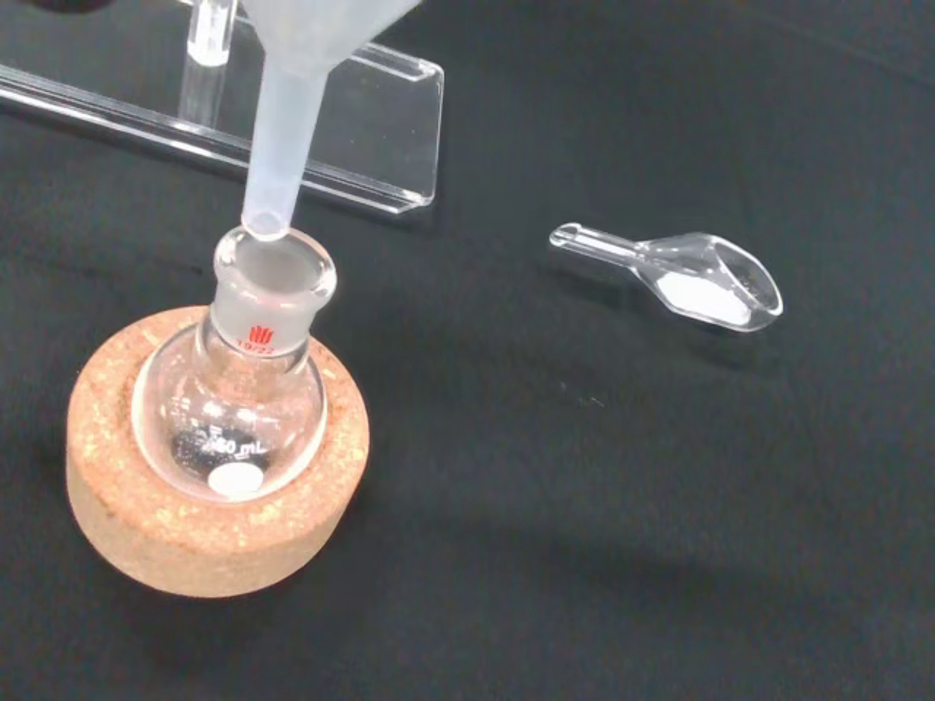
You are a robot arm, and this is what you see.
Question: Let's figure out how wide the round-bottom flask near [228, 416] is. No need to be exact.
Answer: Side to side, the width of the round-bottom flask near [228, 416] is about 41 mm.

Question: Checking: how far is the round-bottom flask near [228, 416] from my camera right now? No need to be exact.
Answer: The round-bottom flask near [228, 416] lies at roughly 218 mm from the camera.

